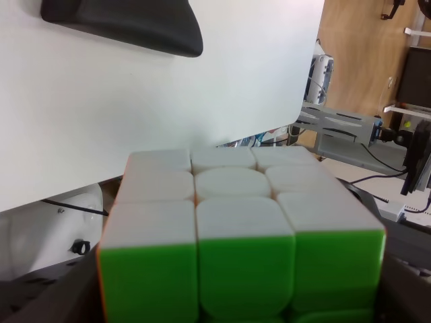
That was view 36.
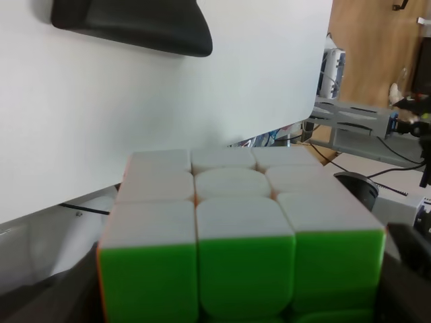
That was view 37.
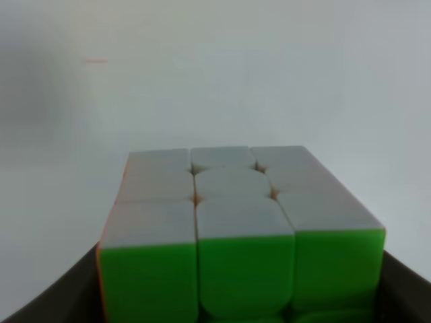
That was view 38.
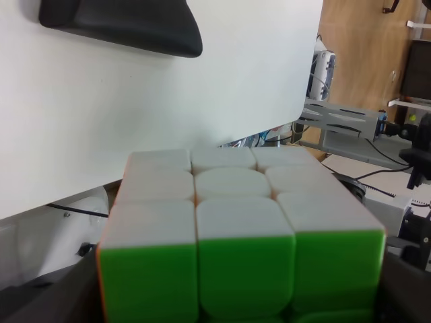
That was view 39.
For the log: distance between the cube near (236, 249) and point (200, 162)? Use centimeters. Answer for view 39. Around 4.1 cm
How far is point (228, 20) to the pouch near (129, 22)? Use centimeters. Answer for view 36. Around 22.3 cm
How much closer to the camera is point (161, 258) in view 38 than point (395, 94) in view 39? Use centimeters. 430.0 cm
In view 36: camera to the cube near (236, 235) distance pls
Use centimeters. Around 7.5 cm
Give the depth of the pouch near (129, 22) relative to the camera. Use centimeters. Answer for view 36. Around 34.4 cm
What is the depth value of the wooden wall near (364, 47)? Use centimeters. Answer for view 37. Around 277.3 cm
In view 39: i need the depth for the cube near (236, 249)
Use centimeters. Around 7.4 cm
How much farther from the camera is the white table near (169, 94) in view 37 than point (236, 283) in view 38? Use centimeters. 38.6 cm
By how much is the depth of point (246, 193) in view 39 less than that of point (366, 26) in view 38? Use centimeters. 18.3 cm
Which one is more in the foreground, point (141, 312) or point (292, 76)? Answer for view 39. Point (141, 312)
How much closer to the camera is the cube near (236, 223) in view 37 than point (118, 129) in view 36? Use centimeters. 34.6 cm
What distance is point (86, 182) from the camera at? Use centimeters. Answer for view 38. Around 24.0 cm
